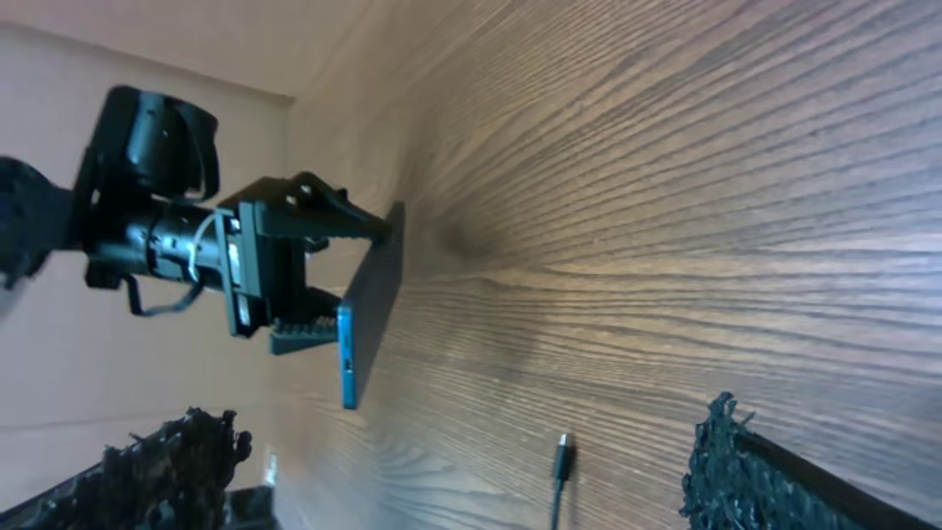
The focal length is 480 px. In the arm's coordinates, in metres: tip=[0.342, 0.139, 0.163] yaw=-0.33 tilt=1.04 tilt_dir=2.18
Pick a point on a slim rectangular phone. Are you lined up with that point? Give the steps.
Slim rectangular phone: pixel (364, 309)
Going straight down, the gripper lands at: (809, 377)
Offset right in the image ≈ -0.173 m
Offset up in the image ≈ 0.027 m
Image right, in the arm's axes = (cos(yaw), sin(yaw)) = (cos(-0.33), sin(-0.33)) = (0.946, -0.324)
Image up, in the arm's axes = (-sin(yaw), cos(yaw)) = (0.324, 0.946)
Move = offset right × image right + offset up × image up = -0.173 × (0.946, -0.324) + 0.027 × (0.324, 0.946) = (-0.155, 0.082) m
Goal = tip + move = (0.342, 0.139) + (-0.155, 0.082) = (0.187, 0.221) m
Length of the move = √((-0.155)² + 0.082²) = 0.175 m
Lined up (within 0.02 m)? 0.175 ≥ 0.02, so no
